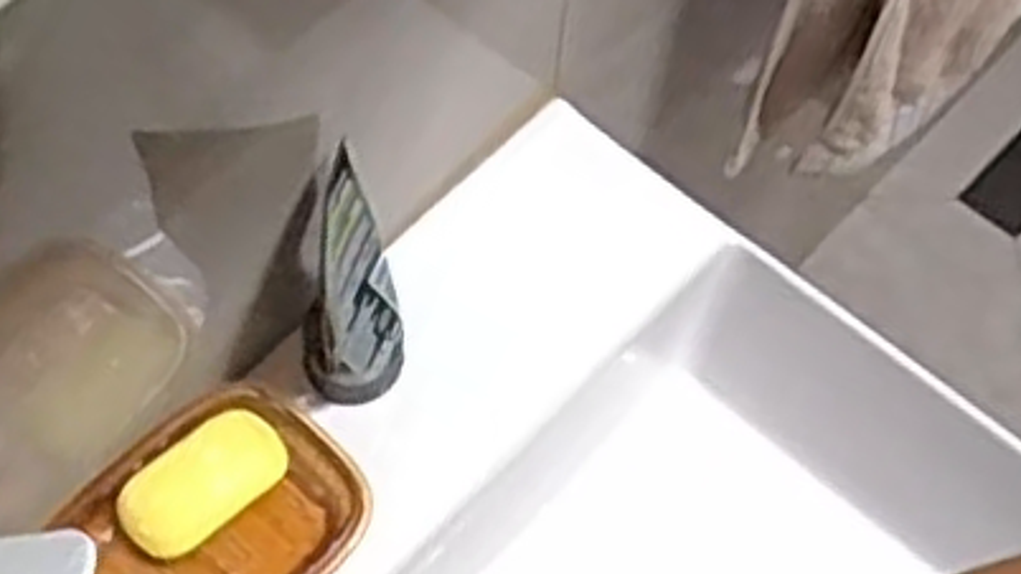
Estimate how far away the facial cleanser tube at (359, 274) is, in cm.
64.1
